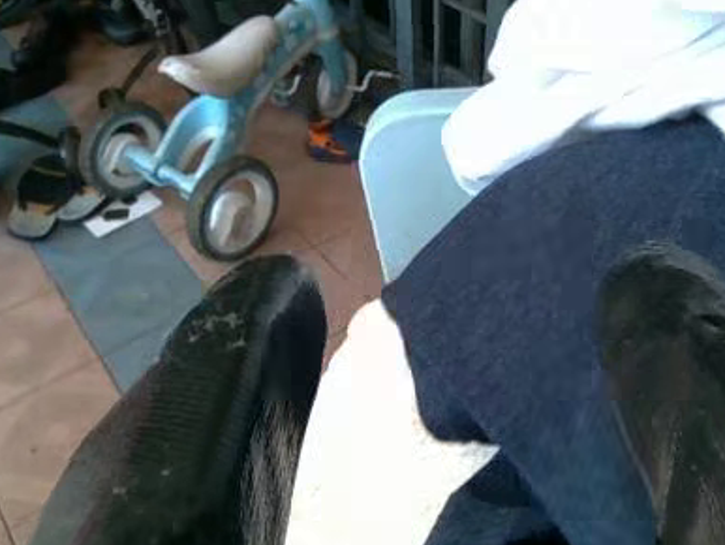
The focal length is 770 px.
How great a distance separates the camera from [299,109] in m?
1.41

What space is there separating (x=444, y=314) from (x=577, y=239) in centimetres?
3.8

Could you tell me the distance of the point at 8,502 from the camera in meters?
0.99

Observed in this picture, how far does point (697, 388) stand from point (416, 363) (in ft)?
0.40

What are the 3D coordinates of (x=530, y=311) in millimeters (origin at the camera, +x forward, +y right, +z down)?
(167, 37, 8)

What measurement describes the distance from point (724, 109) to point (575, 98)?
0.04 meters

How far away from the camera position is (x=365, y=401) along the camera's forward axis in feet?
0.91

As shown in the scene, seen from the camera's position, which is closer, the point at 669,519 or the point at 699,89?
the point at 669,519

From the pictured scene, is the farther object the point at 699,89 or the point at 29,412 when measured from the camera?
the point at 29,412

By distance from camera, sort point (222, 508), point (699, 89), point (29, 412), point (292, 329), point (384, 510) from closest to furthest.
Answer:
point (222, 508), point (292, 329), point (699, 89), point (384, 510), point (29, 412)

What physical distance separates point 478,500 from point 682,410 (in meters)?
0.10

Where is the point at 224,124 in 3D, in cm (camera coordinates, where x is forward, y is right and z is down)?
(121.7, -21.5, -23.3)

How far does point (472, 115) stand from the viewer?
0.24 m

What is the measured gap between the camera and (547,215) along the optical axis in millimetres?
178

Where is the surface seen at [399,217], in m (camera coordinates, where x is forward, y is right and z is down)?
(0.444, 0.022, -0.032)

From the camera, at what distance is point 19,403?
3.559ft

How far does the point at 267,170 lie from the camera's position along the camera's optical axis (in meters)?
1.18

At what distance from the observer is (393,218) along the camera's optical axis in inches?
17.54

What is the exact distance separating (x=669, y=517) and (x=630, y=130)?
118 millimetres

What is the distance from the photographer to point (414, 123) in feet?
1.36

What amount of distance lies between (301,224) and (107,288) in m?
0.32

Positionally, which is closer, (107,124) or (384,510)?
(384,510)

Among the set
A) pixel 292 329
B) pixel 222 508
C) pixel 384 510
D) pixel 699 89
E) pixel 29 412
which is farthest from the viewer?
pixel 29 412
